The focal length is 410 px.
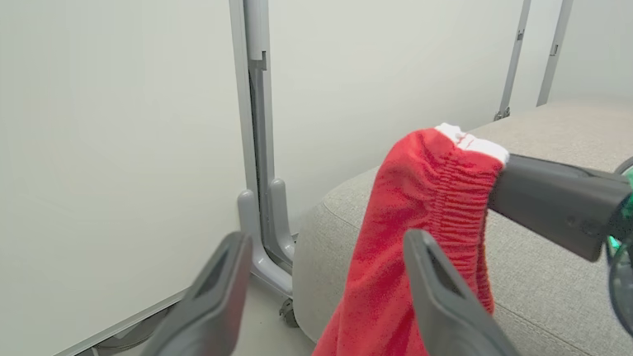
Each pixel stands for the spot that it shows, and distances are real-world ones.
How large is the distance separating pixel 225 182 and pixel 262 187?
9.6cm

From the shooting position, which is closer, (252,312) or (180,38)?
(180,38)

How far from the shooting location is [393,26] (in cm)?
95.2

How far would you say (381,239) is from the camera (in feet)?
0.50

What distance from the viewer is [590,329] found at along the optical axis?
327 mm

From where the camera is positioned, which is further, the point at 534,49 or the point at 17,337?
the point at 534,49

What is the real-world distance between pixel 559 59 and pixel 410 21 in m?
0.67

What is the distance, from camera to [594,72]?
122.5 centimetres

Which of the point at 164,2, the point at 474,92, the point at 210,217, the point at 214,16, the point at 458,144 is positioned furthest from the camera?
the point at 474,92

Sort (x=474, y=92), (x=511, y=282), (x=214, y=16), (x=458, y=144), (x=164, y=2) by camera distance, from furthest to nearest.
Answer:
(x=474, y=92) → (x=214, y=16) → (x=164, y=2) → (x=511, y=282) → (x=458, y=144)

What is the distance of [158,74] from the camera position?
2.083 ft

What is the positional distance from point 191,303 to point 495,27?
1.40 m

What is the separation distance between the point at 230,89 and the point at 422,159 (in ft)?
2.08

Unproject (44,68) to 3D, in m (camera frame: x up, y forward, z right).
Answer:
(0.139, 0.535, -0.345)

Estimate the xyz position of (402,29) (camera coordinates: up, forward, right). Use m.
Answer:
(0.351, 0.973, 0.206)

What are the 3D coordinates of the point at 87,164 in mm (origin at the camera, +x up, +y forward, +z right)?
(18, 601, -333)

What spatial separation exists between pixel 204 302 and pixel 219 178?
0.70 m

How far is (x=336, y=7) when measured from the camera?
822 mm

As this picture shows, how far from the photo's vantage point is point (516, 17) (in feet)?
4.34

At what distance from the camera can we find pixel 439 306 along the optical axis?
0.07 metres

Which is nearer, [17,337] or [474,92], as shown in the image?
[17,337]

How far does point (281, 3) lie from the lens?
741 mm

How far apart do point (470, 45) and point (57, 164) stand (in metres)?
1.09
